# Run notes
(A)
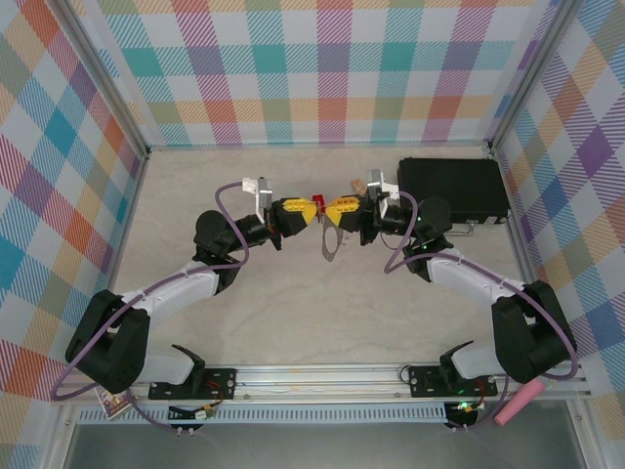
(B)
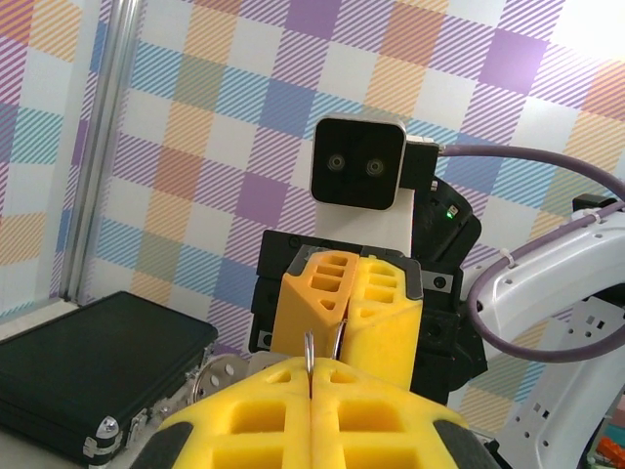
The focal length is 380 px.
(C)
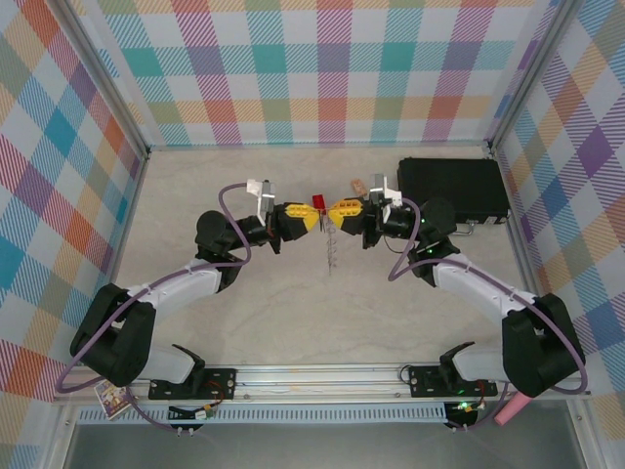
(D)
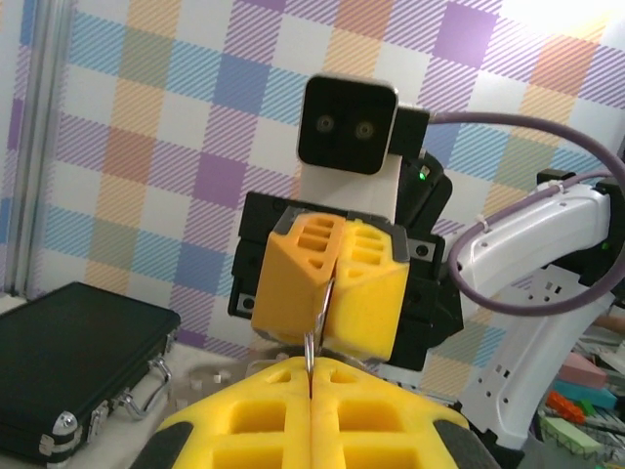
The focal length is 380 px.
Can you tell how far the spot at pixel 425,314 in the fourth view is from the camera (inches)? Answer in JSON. {"value_in": 7.2}
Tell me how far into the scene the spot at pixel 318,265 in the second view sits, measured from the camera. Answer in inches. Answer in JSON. {"value_in": 5.9}
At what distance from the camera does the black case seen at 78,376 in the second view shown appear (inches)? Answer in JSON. {"value_in": 18.0}
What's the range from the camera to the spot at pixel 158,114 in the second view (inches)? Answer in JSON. {"value_in": 29.3}
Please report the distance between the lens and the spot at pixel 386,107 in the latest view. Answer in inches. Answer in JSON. {"value_in": 6.6}
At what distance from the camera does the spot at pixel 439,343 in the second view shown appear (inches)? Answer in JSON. {"value_in": 7.1}
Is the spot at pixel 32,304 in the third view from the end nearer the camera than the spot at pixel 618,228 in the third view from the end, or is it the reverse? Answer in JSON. {"value": "spot at pixel 618,228 in the third view from the end"}
